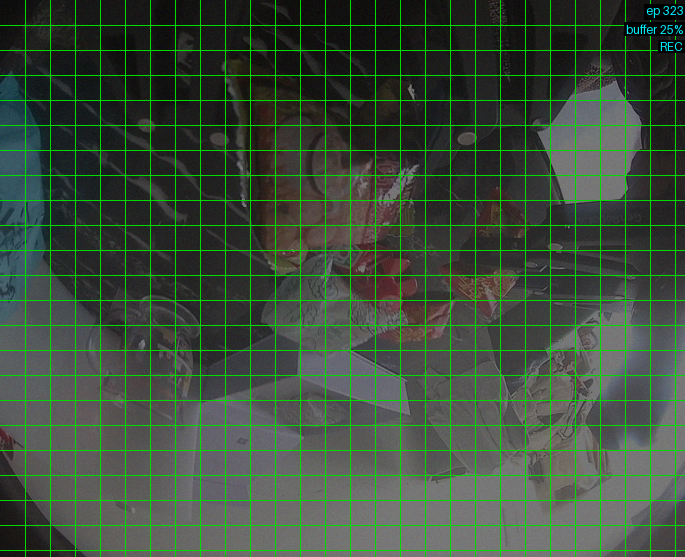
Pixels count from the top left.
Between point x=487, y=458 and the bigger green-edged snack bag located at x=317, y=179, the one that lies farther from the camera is point x=487, y=458.
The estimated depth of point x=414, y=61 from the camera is one hundred three millimetres.
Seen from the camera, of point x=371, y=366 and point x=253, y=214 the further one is point x=371, y=366.
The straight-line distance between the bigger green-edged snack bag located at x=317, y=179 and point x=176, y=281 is two hundred nine millimetres.
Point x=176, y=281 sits two hundred twelve millimetres from the camera.
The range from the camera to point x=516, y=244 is one hundred twenty millimetres.
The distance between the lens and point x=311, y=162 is sixty-six millimetres.
